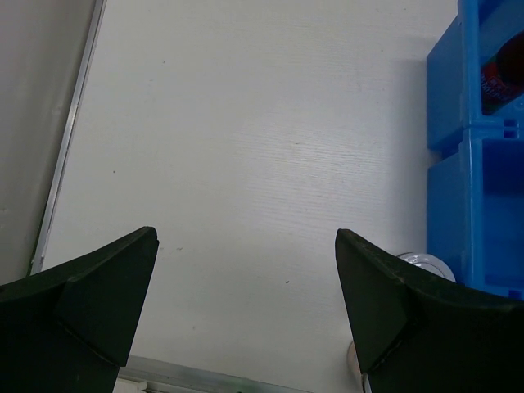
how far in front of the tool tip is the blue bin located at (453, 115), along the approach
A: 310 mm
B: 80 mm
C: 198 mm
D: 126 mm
C
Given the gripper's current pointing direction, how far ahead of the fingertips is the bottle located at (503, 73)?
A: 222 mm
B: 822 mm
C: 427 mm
A
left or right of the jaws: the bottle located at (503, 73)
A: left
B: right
B
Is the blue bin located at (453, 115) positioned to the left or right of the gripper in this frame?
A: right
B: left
A
